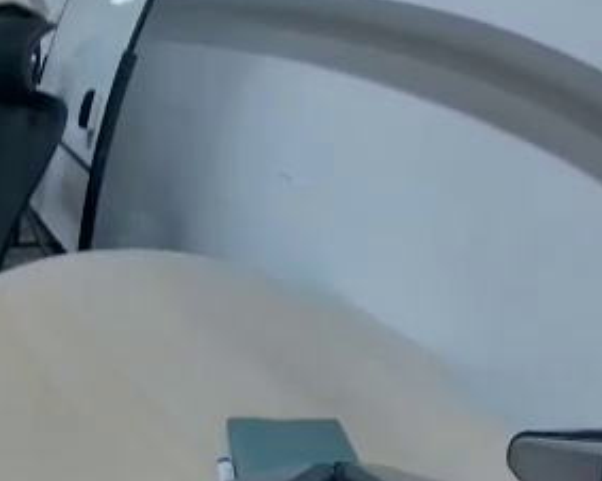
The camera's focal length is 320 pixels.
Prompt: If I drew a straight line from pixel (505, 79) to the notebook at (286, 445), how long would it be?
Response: Best guess: 0.952 m.

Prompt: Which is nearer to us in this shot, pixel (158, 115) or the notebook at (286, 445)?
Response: The notebook at (286, 445) is closest.

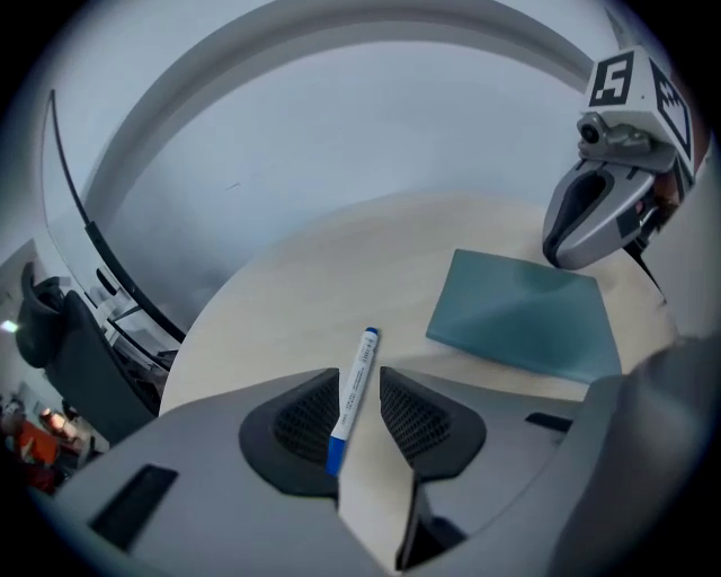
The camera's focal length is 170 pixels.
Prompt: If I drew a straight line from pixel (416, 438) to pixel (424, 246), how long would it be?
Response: Best guess: 0.285 m.

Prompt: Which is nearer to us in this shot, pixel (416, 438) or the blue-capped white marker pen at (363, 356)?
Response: Pixel (416, 438) is closest.

